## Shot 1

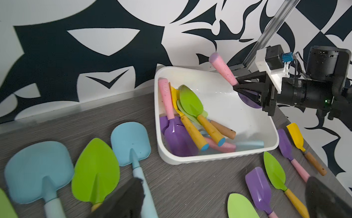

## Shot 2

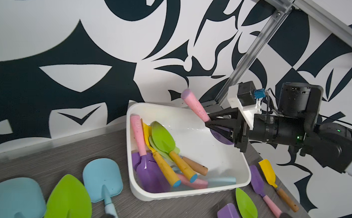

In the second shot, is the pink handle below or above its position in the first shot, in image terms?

Below.

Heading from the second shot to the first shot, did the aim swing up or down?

Down.

